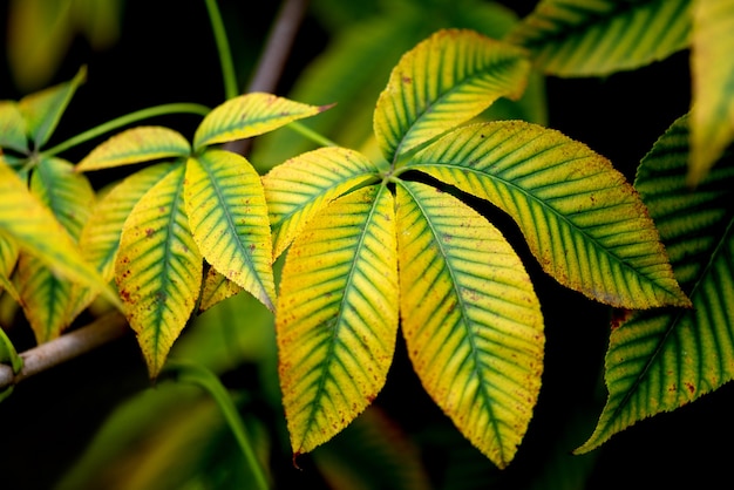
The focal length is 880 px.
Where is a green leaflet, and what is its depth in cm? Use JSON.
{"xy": [469, 318], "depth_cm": 29.3}
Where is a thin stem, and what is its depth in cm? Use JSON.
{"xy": [128, 121], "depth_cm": 40.8}
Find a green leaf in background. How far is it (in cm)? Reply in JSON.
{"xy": [701, 271], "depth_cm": 31.2}
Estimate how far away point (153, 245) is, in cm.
33.2
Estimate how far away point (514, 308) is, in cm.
29.2
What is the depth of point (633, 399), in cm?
30.1
